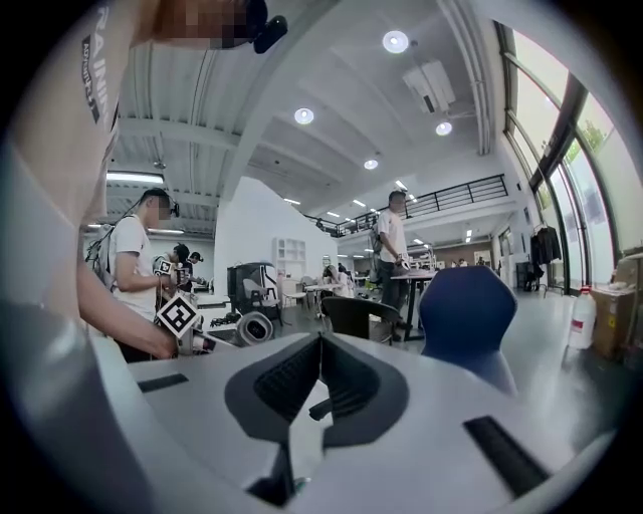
What's the camera's distance to the point at (444, 149)? A rough figure will do. Reply in plain English. The point at (444, 149) sits about 4.0 m away.
please estimate depth for the point at (187, 226)
A rough figure will do. Reply in plain English. Maybe 3.8 m.
How far does the camera sit from the point at (190, 220)? A rough figure will do. Reply in plain English. I'd estimate 3.6 m.
